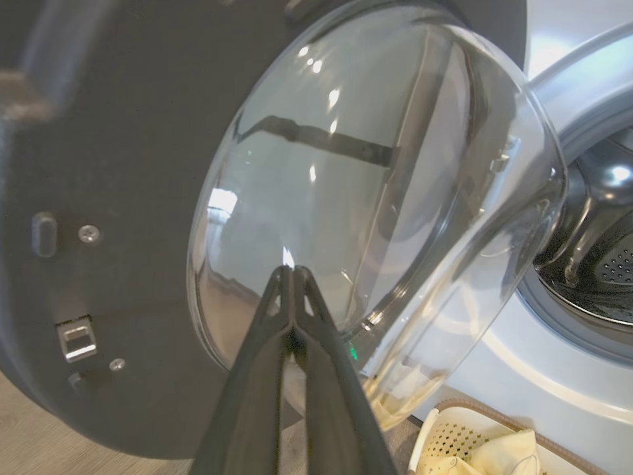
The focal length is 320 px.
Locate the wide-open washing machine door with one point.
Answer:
(37, 132)

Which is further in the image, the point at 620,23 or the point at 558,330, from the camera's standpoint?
the point at 558,330

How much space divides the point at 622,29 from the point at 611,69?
0.118 feet

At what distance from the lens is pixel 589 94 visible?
33.1cm

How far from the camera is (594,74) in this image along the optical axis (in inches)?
12.68

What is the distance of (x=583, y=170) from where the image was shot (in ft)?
1.207

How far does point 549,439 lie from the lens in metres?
0.487

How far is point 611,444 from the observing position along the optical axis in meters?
0.443

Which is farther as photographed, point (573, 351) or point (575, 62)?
point (573, 351)

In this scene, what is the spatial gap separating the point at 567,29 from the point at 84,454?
2.827 ft

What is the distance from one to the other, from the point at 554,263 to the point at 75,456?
0.769m

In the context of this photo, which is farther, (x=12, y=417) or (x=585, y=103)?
(x=12, y=417)

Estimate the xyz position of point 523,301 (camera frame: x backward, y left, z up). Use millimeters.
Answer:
(-455, -280, -87)

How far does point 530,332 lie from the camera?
46.3 centimetres

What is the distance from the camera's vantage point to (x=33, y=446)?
483mm

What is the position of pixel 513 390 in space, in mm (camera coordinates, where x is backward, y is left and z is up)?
(-498, -293, -228)

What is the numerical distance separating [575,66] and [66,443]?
87.2 centimetres

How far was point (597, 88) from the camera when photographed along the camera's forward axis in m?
0.326
